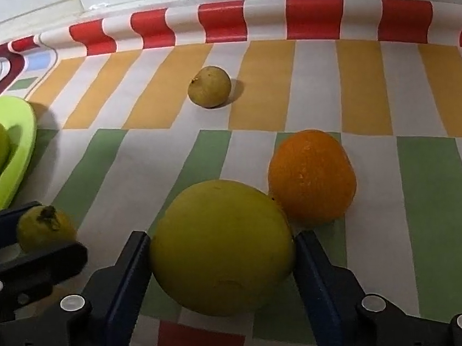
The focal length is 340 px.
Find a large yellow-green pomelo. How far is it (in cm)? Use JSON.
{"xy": [221, 248], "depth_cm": 9.9}
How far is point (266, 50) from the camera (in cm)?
26.0
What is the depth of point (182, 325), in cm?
12.6
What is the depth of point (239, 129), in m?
0.203
